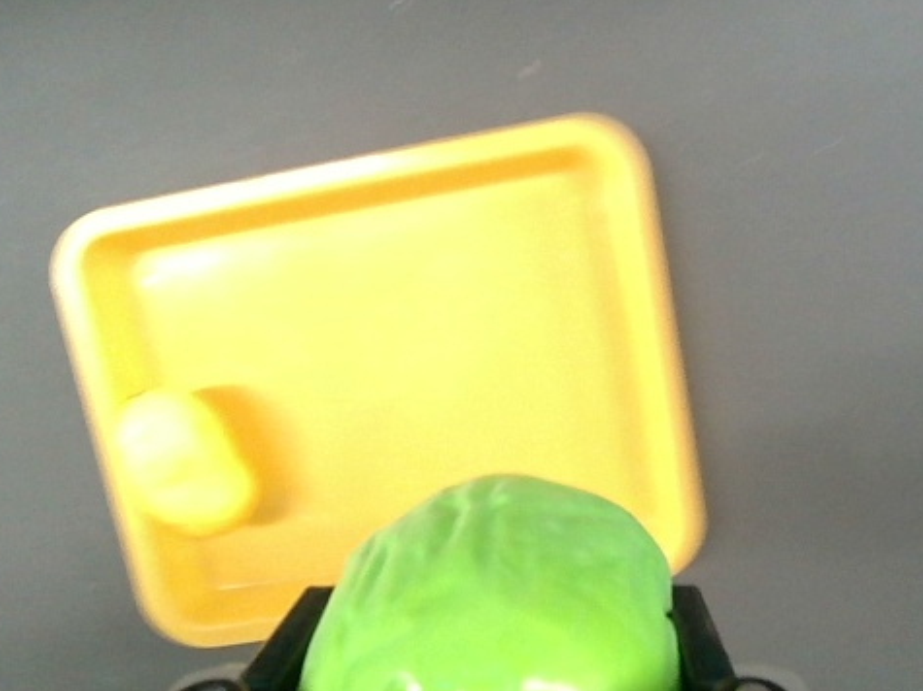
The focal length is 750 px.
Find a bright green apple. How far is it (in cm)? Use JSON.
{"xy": [484, 662], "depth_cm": 11.0}
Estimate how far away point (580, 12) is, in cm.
40.8
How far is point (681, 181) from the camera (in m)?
0.42
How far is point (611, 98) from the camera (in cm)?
41.4
